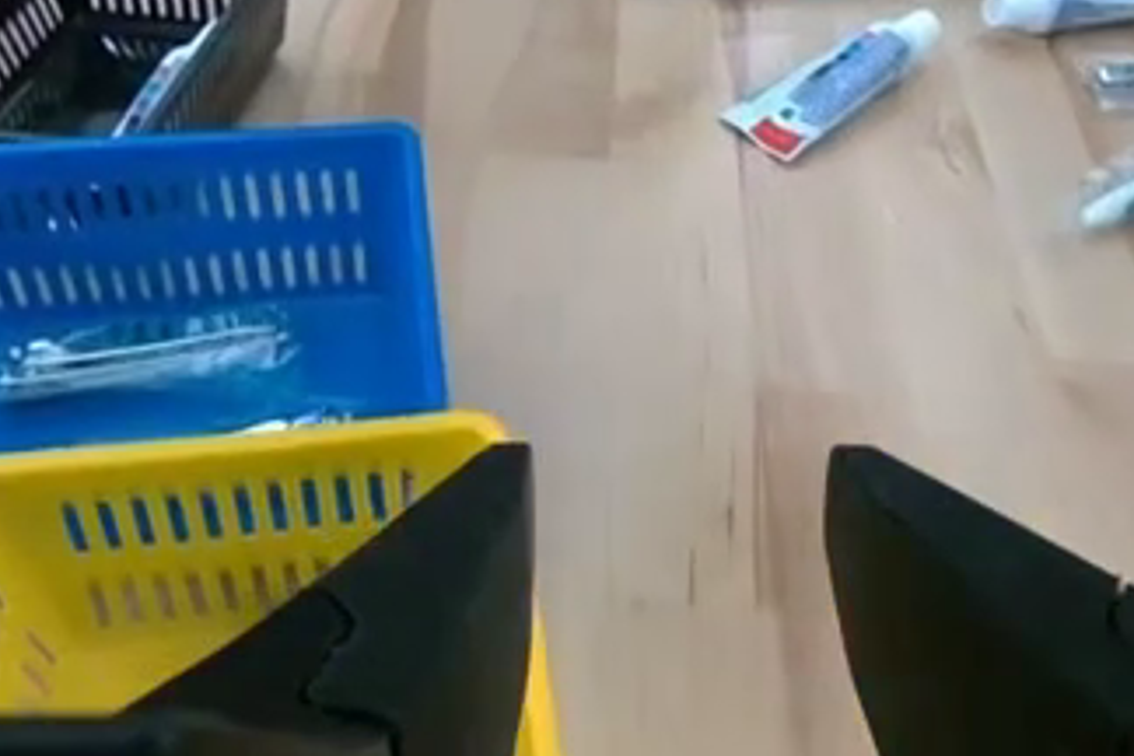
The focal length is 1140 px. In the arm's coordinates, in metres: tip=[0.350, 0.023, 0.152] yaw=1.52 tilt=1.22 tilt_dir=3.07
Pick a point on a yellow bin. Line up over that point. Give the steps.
Yellow bin: at (50, 628)
Going straight down, the gripper lands: below the image
Gap right in the image ~ -0.122 m
Gap up in the image ~ 0.072 m
Image right, in the arm's axes = (cos(yaw), sin(yaw)) = (cos(1.52), sin(1.52)) = (0.051, 0.999)
Image up, in the arm's axes = (-sin(yaw), cos(yaw)) = (-0.999, 0.051)
Move = gap right * image right + gap up * image up = -0.122 * (0.051, 0.999) + 0.072 * (-0.999, 0.051) = (-0.078, -0.118) m
Target = tip + move = (0.350, 0.023) + (-0.078, -0.118) = (0.272, -0.095) m
Length of the move = sqrt((-0.078)**2 + (-0.118)**2) = 0.141 m
Already lined up (within 0.02 m)? 0.141 >= 0.02, so no
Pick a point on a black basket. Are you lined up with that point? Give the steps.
Black basket: at (8, 50)
Going straight down, the gripper lands: below the image
Gap right in the image ~ -0.215 m
Gap up in the image ~ 0.301 m
Image right, in the arm's axes = (cos(yaw), sin(yaw)) = (cos(1.52), sin(1.52)) = (0.051, 0.999)
Image up, in the arm's axes = (-sin(yaw), cos(yaw)) = (-0.999, 0.051)
Move = gap right * image right + gap up * image up = -0.215 * (0.051, 0.999) + 0.301 * (-0.999, 0.051) = (-0.312, -0.199) m
Target = tip + move = (0.350, 0.023) + (-0.312, -0.199) = (0.038, -0.176) m
Length of the move = sqrt((-0.312)**2 + (-0.199)**2) = 0.370 m
Lined up (within 0.02 m)? 0.370 >= 0.02, so no
